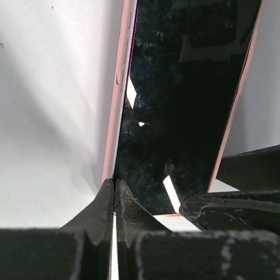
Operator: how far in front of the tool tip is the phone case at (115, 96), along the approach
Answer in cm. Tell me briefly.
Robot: 3cm in the pointing direction.
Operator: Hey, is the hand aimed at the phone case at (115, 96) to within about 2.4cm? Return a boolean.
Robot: false
